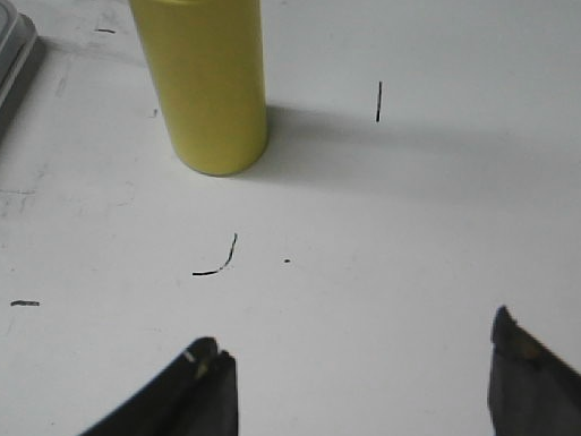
how much to nudge the hand left or right for the tall yellow plastic squeeze bottle
1) left by 8 centimeters
2) right by 8 centimeters
1)
Gripper needs to go left or right to reach the flat grey digital scale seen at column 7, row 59?
1) left
2) right
1)
Question for the scene: gripper goes 30 centimeters ahead in its facing direction — is the tall yellow plastic squeeze bottle still beyond it?
1) Yes
2) No
2)
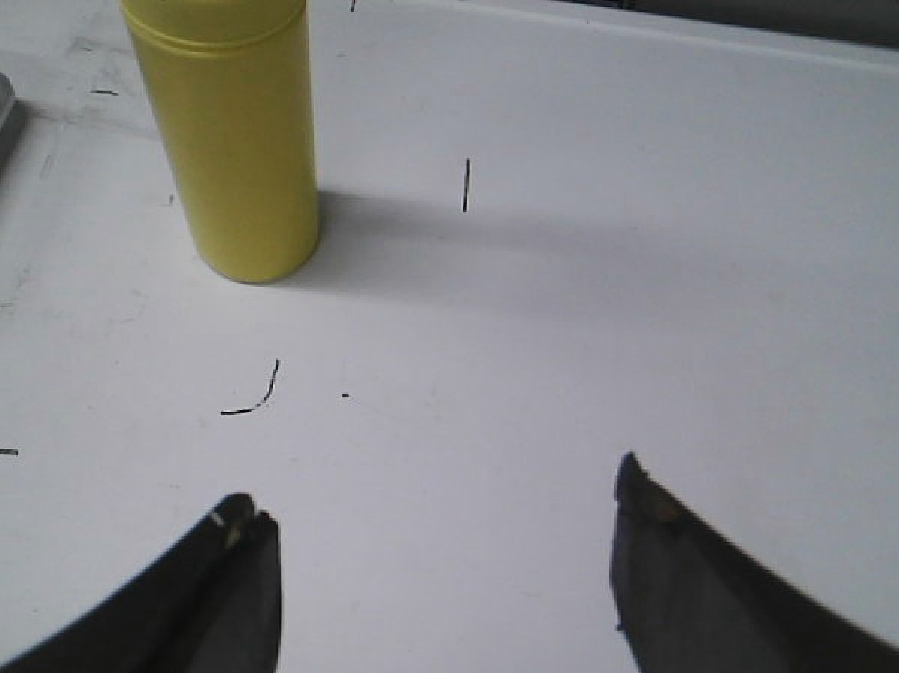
how much to nudge the hand left or right for the seasoning bottle
1) left by 8 centimeters
2) right by 8 centimeters
1)
Question for the scene: gripper goes 12 centimeters ahead in its facing direction — is the seasoning bottle still beyond it?
1) No
2) Yes
2)
